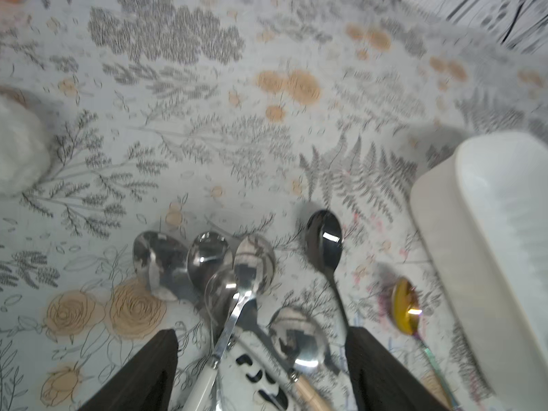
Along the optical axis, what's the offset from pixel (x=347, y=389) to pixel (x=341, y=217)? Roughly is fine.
about 0.05m
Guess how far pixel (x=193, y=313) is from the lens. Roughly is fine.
about 0.17m
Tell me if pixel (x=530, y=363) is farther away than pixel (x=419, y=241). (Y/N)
N
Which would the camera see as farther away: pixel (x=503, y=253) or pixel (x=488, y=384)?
pixel (x=503, y=253)
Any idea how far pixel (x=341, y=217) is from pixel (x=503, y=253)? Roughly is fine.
about 0.21m
